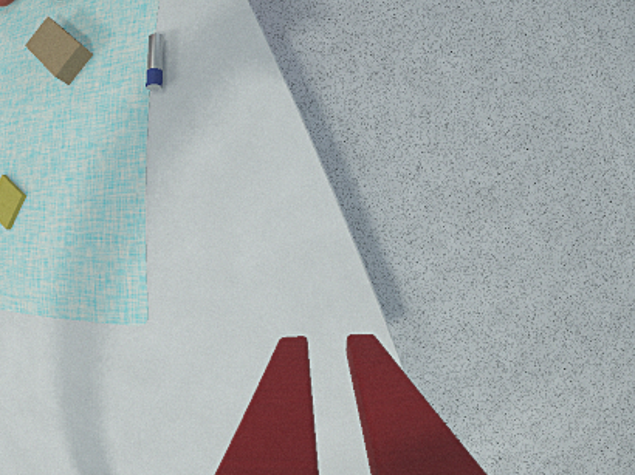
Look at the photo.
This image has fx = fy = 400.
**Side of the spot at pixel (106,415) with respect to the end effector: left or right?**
I'd say left.

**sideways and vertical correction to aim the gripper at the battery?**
Adjust 153 millimeters left and 94 millimeters up.

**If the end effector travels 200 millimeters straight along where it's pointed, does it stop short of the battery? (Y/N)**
Y.

